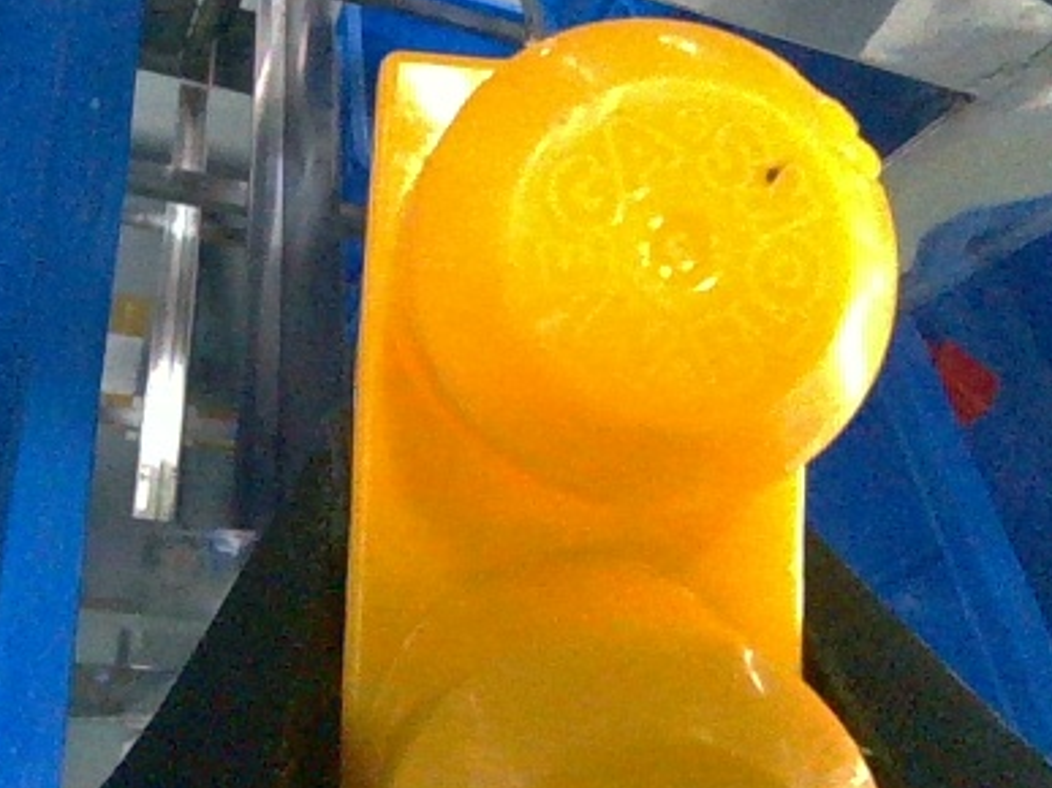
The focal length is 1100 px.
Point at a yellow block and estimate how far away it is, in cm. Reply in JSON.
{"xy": [667, 278], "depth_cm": 5.9}
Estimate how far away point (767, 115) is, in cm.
6.4
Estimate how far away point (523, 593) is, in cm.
6.7
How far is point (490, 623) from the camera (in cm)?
6.6
